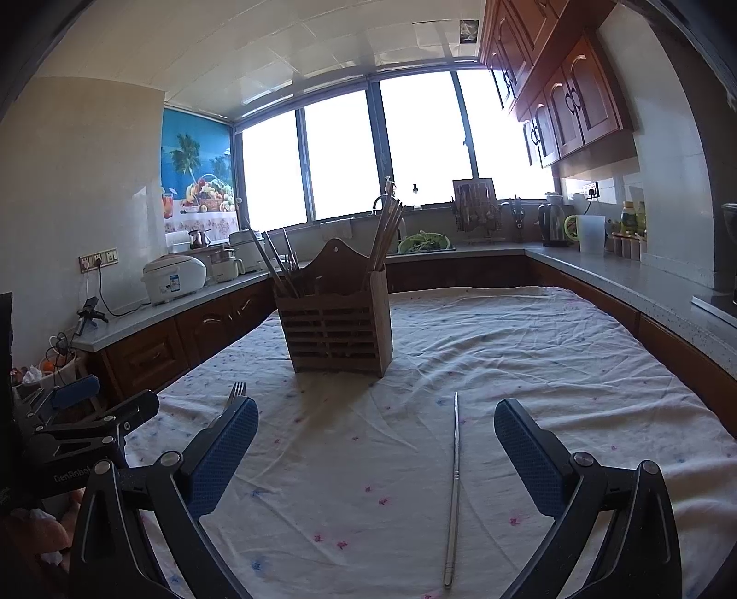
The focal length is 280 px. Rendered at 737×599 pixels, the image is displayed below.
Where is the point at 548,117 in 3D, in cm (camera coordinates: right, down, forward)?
(90.7, -103.6, 99.1)

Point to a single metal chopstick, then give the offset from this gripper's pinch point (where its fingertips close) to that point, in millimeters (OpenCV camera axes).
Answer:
(455, 479), offset (62, 91, 60)

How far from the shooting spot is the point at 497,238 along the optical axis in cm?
158.3

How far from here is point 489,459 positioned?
20.2 cm

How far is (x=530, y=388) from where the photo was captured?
283 millimetres

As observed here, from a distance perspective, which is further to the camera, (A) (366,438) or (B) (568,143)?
(B) (568,143)

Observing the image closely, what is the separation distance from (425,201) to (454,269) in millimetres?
839

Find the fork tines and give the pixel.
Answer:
(236, 392)

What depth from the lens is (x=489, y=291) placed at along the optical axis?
633mm

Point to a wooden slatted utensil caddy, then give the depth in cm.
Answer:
[336, 322], 37.0 cm

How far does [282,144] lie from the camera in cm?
206.0

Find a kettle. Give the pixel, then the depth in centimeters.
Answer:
(553, 219), 116.9 centimeters

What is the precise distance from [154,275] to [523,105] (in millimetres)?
2256

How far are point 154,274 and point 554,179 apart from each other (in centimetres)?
259.0

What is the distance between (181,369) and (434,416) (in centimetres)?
111.7

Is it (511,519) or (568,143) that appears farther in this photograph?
(568,143)

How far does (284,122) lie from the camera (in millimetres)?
1989

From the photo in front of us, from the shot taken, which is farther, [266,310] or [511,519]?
[266,310]

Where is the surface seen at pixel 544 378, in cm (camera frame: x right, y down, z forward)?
(20.7, 7.6, 29.5)

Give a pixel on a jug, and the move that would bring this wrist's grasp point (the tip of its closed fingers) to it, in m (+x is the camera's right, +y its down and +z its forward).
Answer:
(587,232), offset (0.816, -0.355, 0.696)

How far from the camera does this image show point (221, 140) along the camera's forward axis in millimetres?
1909

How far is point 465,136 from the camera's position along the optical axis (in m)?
1.720
